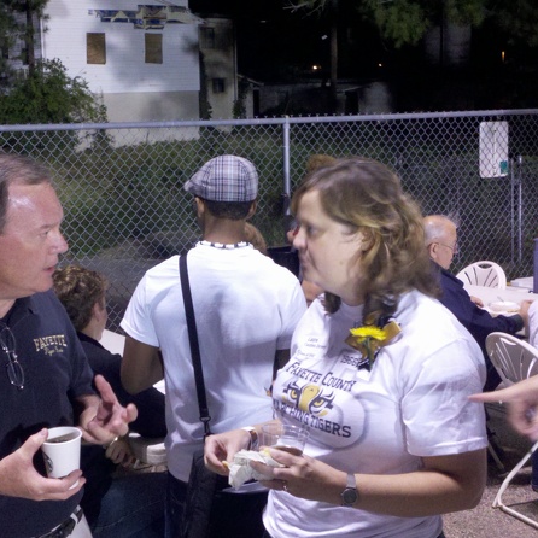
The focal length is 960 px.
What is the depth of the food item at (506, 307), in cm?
558.8
